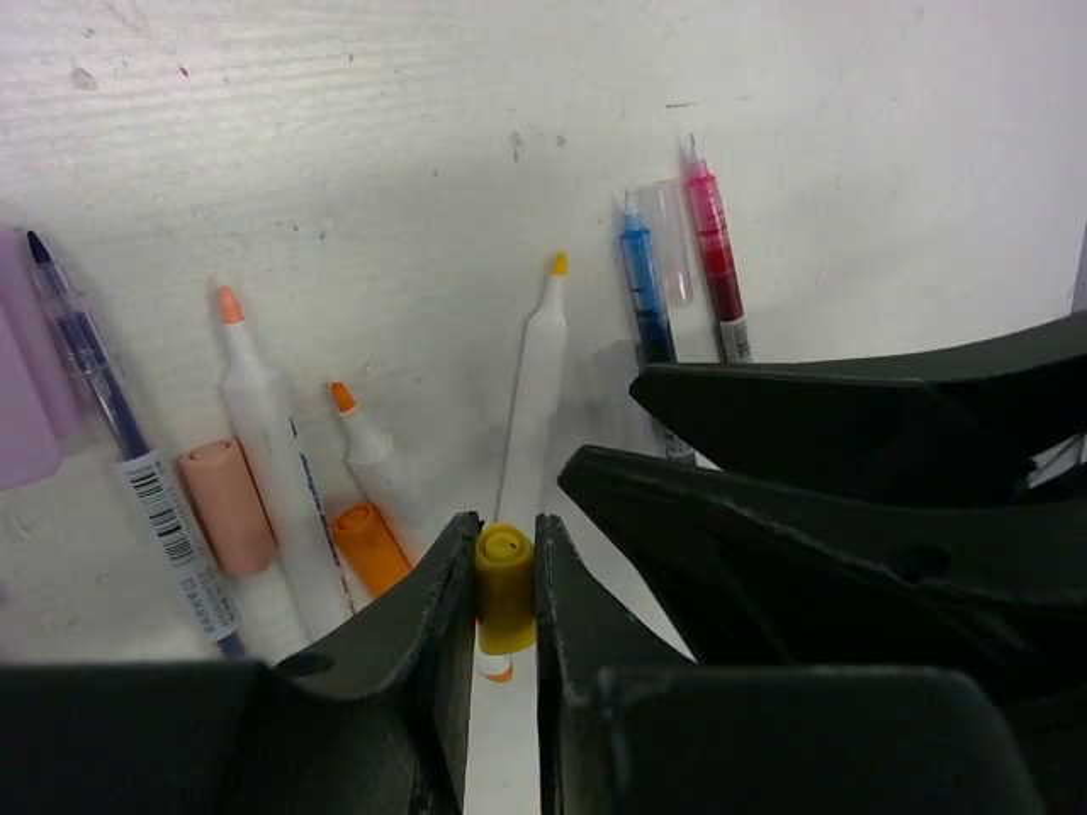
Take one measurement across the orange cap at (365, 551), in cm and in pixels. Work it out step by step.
Actual size ≈ 1.2 cm
Edge pixels: (350, 562), (390, 535)
Size in the image = √((390 − 350)² + (562 − 535)²) = 48 px
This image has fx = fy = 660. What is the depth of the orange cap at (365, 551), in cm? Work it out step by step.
Distance from the camera = focal length × actual size / size in the image = 660 × 1.2 / 48 = 16.5 cm
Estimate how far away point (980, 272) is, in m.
0.370
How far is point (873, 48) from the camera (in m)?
0.262
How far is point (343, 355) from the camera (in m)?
0.163
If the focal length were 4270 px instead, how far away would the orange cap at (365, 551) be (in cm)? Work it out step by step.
Distance from the camera = focal length × actual size / size in the image = 4270 × 1.2 / 48 = 106.8 cm
